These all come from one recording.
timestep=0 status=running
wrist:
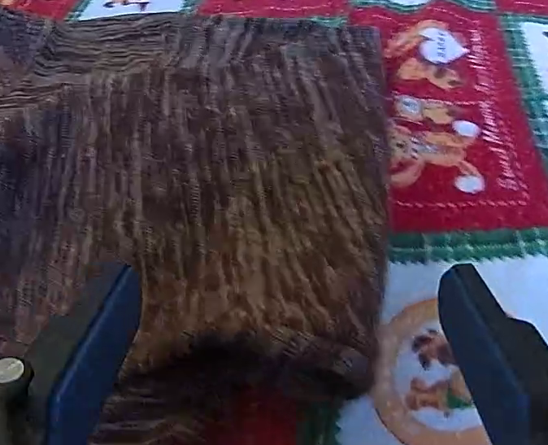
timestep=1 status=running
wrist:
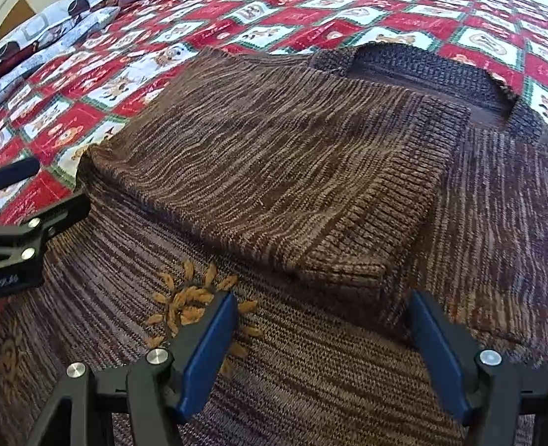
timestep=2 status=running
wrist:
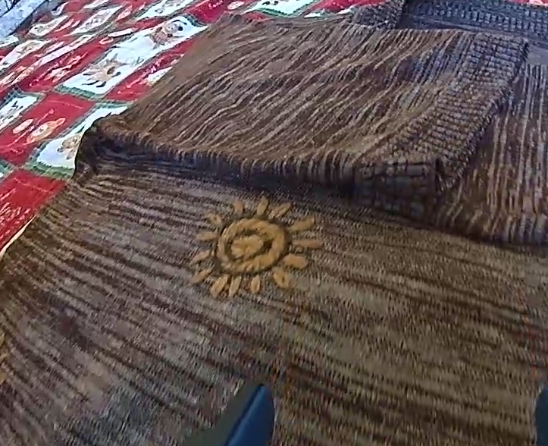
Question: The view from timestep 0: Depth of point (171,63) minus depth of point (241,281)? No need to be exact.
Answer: 3 inches.

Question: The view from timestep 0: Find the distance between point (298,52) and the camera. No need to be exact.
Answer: 9 inches.

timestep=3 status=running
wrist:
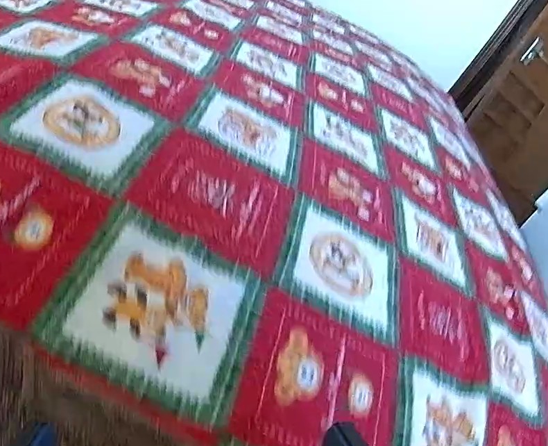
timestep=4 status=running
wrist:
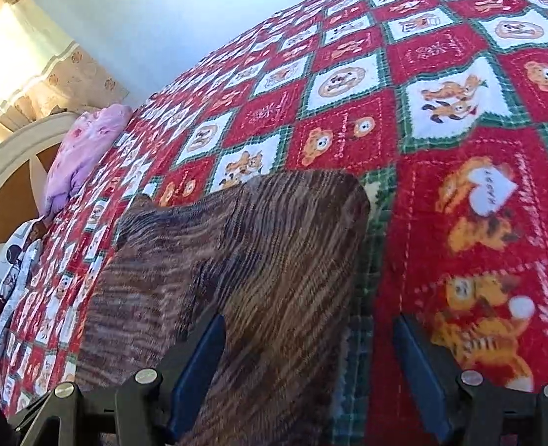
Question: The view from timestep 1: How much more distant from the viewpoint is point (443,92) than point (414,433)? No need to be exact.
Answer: 5 inches.

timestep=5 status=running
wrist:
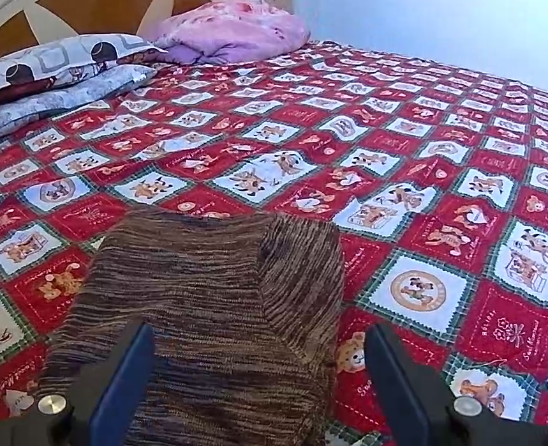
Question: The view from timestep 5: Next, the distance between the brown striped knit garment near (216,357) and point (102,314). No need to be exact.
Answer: 4 inches.

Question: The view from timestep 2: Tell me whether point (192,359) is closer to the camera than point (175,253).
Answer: Yes.

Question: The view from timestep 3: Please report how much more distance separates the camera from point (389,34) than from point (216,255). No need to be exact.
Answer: 64 inches.

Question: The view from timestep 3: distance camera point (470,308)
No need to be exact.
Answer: 13 inches.

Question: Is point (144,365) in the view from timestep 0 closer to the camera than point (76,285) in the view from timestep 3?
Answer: Yes.

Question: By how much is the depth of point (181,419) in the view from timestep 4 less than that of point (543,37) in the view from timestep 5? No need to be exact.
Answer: 61 inches.

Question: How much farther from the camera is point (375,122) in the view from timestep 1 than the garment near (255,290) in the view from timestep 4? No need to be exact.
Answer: 1 inch.

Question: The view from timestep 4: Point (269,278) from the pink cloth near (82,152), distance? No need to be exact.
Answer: 54 inches.

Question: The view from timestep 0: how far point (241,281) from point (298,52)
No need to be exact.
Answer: 5 inches.

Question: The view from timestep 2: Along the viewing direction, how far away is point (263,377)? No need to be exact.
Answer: 6 inches.

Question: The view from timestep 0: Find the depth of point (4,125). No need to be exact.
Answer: 8 inches.

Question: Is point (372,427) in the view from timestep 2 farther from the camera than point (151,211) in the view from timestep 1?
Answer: No.

